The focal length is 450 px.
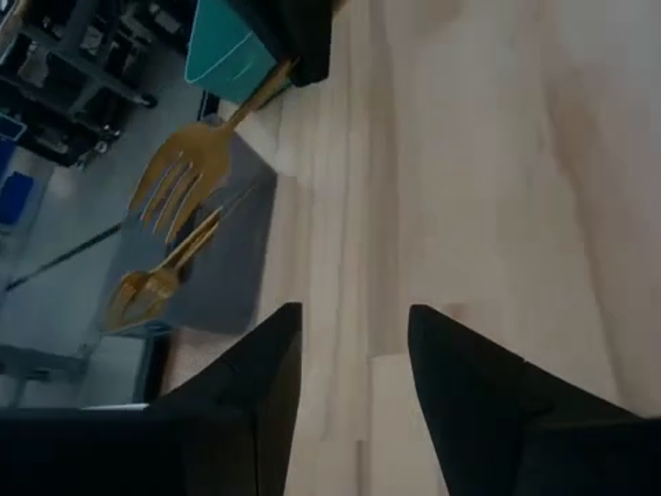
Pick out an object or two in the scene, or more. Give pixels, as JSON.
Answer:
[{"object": "held gold fork", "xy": [189, 164]}]

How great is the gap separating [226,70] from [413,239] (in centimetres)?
29.3

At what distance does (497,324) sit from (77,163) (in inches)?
175.50

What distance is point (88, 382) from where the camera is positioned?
7.834ft

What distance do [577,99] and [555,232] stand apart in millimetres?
88

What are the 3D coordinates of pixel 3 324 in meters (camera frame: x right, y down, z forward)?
(-2.834, 0.662, 3.766)

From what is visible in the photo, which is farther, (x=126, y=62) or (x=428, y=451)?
(x=126, y=62)

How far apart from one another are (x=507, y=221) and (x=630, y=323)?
0.285 feet

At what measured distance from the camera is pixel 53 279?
3410 mm

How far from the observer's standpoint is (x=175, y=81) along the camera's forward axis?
130.27 inches

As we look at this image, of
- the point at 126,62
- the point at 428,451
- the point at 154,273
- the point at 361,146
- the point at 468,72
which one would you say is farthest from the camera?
the point at 126,62

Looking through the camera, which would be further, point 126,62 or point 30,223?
point 30,223

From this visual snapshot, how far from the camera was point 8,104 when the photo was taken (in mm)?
3356

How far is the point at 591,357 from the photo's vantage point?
0.216 metres

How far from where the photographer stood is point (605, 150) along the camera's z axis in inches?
9.83

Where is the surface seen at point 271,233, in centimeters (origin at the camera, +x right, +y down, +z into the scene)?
(-5.5, -1.4, 41.9)

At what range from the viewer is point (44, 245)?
3.852 m

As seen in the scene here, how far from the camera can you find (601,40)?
277 millimetres
